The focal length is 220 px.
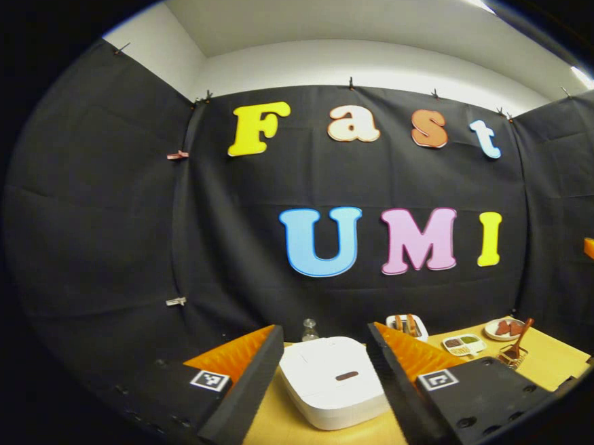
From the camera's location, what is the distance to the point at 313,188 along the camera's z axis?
2.779ft

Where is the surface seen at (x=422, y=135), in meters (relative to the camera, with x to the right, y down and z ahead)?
(0.548, -0.452, 0.779)

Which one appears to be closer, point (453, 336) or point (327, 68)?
point (453, 336)

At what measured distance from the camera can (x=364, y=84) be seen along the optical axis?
875 mm

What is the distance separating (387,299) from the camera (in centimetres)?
78.4

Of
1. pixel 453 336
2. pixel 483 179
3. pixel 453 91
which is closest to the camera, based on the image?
pixel 453 336

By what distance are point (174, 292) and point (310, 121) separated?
3.377 ft

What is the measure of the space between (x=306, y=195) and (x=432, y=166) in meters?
0.550

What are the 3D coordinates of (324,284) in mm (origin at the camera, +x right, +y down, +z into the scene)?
(107, 280, 822)

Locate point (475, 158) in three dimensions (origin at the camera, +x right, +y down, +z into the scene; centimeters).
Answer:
(81.5, -35.3, 71.3)

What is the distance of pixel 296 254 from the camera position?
83.9 centimetres

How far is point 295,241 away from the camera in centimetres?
84.2

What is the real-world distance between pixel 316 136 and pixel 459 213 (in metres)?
0.711

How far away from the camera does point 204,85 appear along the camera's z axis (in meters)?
0.995

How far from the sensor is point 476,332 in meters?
0.562

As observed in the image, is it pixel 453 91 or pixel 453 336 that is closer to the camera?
pixel 453 336

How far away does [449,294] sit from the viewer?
2.232 feet

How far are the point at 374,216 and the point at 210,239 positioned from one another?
0.693 meters

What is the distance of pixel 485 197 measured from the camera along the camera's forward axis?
2.266 feet

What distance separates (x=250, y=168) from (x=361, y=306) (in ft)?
2.600

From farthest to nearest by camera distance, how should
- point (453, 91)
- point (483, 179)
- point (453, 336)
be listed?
point (453, 91), point (483, 179), point (453, 336)

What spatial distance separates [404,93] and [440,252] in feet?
2.921

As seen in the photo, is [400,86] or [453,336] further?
[400,86]
